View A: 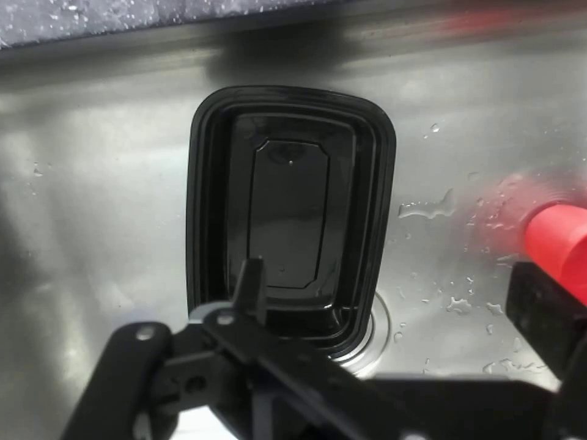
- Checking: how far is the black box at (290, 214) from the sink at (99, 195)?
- 0.163 m
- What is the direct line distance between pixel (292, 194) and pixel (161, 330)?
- 0.279 m
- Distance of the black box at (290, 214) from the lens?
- 0.389 m
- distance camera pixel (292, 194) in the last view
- 0.382 m
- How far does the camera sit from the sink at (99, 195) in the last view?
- 0.388 m
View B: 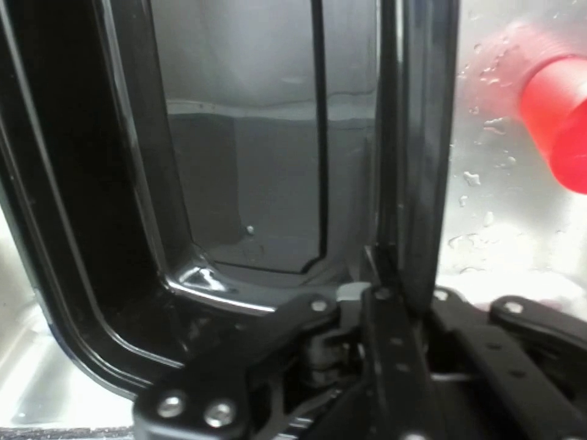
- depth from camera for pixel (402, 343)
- 0.097 m
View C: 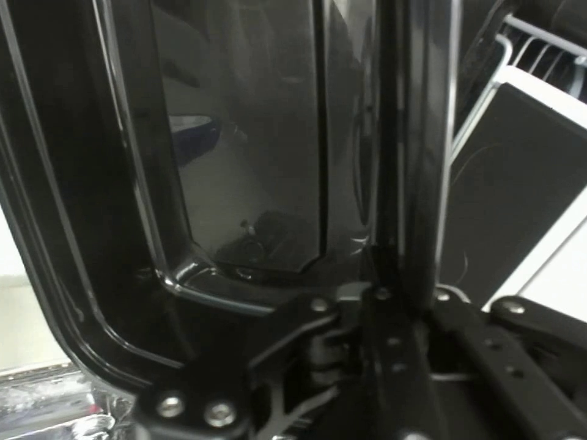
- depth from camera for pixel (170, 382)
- 0.091 m
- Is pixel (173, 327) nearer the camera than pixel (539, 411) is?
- No
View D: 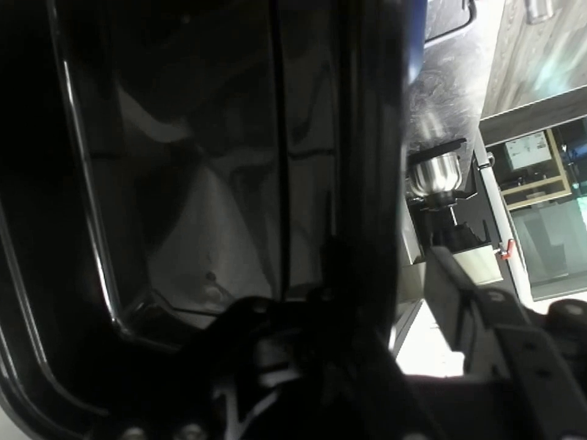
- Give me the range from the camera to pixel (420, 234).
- 1.607 m
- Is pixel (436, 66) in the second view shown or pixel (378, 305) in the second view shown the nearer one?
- Pixel (436, 66) in the second view shown
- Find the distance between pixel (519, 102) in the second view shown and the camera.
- 0.328 m
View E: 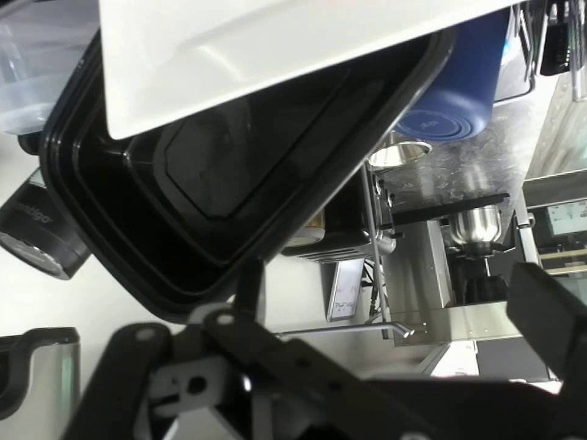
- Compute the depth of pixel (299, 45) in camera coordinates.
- 0.169 m
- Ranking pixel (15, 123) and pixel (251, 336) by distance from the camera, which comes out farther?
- Pixel (15, 123)
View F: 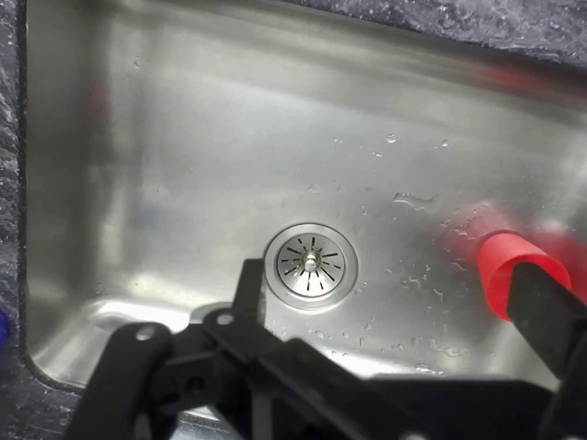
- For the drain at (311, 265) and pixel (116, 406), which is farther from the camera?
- The drain at (311, 265)
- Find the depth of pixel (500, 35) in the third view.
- 0.274 m
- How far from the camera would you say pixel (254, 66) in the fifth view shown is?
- 0.177 m
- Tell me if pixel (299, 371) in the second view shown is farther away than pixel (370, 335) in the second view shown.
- Yes
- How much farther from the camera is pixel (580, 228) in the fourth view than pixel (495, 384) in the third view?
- 4.555 m
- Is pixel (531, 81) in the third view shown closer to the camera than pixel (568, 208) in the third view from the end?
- Yes
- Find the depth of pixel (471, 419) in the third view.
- 0.084 m
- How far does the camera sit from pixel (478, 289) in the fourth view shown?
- 0.135 m
